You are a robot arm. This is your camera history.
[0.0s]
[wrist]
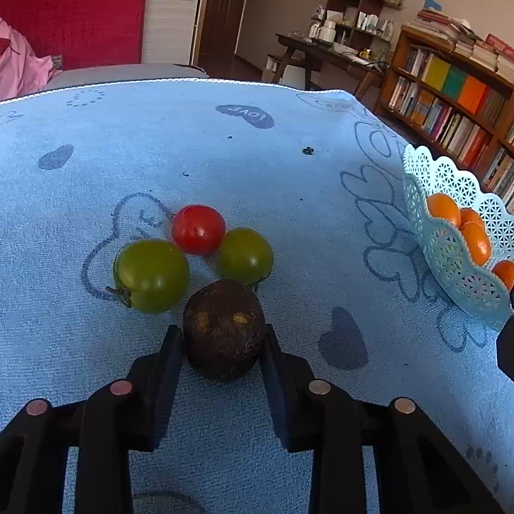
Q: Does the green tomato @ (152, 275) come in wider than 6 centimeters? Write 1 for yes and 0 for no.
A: 0
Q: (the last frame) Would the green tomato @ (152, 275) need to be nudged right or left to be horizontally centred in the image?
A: right
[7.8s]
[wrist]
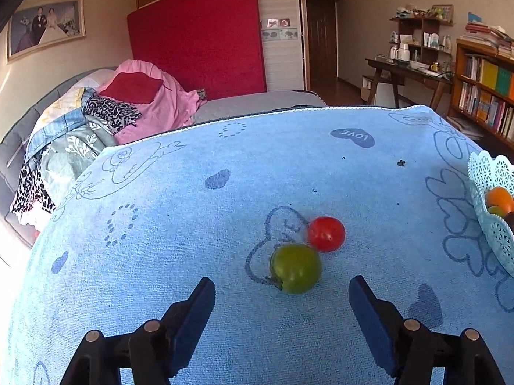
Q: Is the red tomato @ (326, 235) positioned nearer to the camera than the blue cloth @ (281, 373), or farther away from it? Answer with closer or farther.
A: farther
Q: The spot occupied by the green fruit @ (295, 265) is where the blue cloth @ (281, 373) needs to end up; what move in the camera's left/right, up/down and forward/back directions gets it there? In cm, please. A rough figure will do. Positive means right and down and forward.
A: [+1, -6, +3]
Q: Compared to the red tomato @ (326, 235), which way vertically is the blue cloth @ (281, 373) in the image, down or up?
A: down
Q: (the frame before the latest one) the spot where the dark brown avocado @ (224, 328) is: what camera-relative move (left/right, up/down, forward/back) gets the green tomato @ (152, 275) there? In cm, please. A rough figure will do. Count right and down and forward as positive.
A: [+3, +2, -2]
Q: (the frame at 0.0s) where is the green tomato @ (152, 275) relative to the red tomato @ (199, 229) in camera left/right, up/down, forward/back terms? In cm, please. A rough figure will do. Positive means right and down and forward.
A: [-2, +2, -3]
